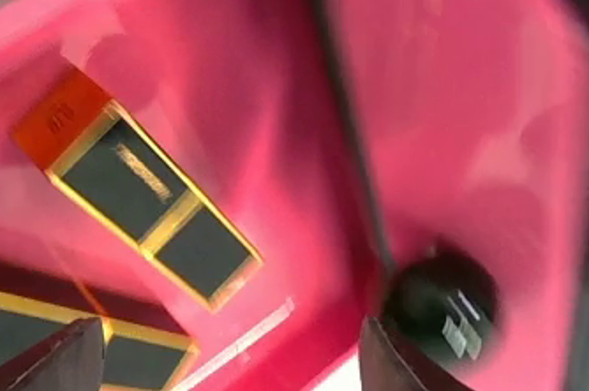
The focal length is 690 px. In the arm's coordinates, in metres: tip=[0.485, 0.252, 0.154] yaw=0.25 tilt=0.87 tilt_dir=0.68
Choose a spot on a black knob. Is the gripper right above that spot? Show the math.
Black knob: at (443, 303)
Spot straight below the gripper: (78, 241)
Gap right in the picture ≈ 0.040 m
Gap up in the picture ≈ 0.001 m
Picture right, in the arm's axes = (cos(yaw), sin(yaw)) = (cos(0.25), sin(0.25)) = (0.969, 0.247)
Picture up, in the arm's axes = (-sin(yaw), cos(yaw)) = (-0.247, 0.969)
Move = gap right × picture right + gap up × picture up = 0.040 × (0.969, 0.247) + 0.001 × (-0.247, 0.969) = (0.039, 0.011) m
Target = tip + move = (0.485, 0.252) + (0.039, 0.011) = (0.524, 0.263) m
Length of the move = √(0.039² + 0.011²) = 0.041 m
Lined up (within 0.02 m)? 0.041 ≥ 0.02, so no
